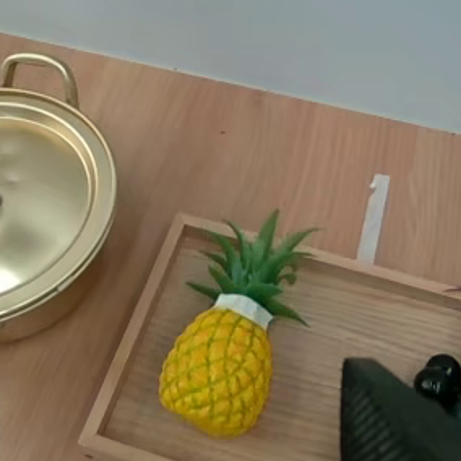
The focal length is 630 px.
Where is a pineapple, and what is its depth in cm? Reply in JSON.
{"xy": [218, 369], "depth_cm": 32.2}
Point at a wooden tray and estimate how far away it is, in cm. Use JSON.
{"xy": [366, 310], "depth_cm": 40.0}
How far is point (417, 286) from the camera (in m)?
0.392
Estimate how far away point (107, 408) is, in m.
0.356
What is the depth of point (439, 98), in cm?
47.2
